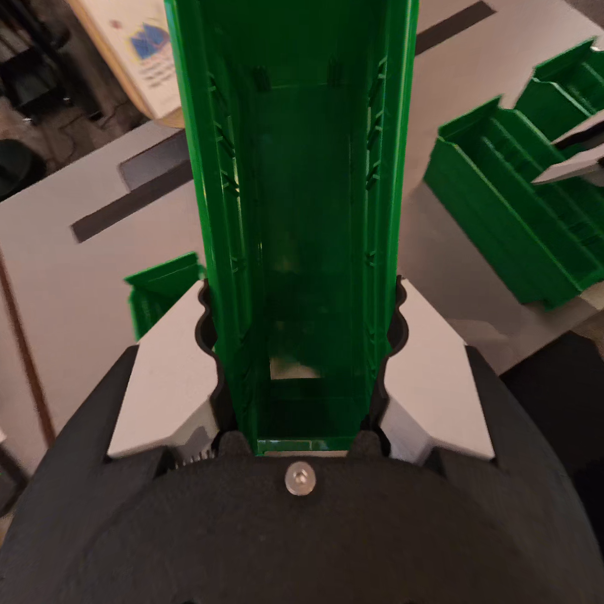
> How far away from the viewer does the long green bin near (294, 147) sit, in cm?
18.8 cm
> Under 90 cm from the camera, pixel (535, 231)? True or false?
True
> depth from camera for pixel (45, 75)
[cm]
140.0 cm
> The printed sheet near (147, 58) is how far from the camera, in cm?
28.6 cm
